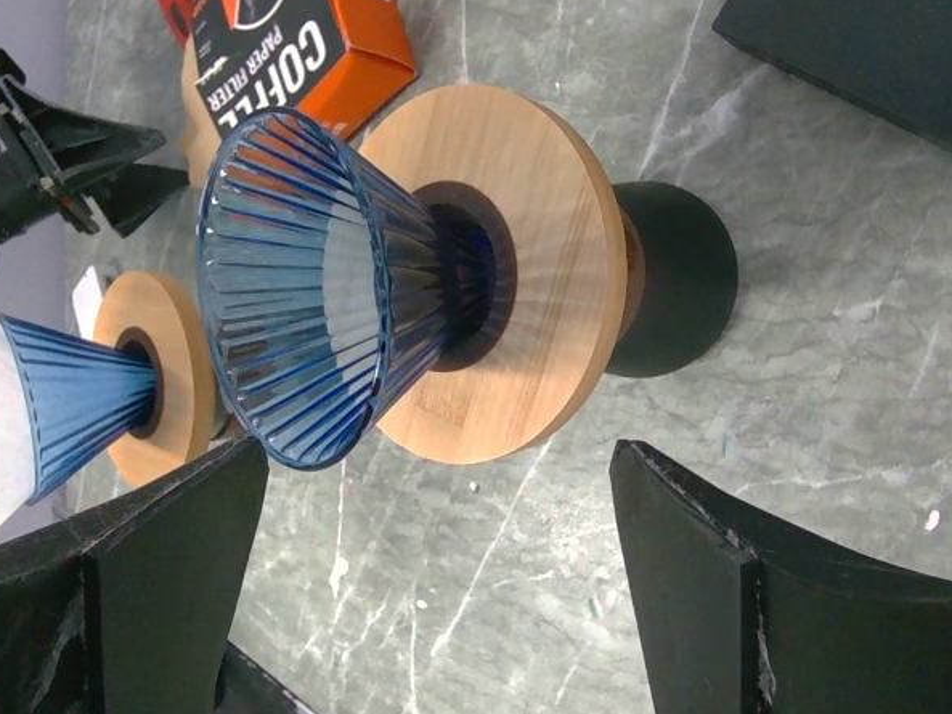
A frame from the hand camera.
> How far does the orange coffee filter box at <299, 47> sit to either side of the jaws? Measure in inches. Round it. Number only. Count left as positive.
4
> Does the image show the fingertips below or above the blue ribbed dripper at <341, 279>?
below
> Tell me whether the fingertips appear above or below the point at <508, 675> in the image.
above
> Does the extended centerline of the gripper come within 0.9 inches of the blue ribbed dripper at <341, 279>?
no
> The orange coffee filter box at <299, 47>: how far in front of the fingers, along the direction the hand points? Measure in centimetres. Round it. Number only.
32
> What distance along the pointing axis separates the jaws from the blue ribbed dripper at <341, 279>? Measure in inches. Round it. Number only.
4
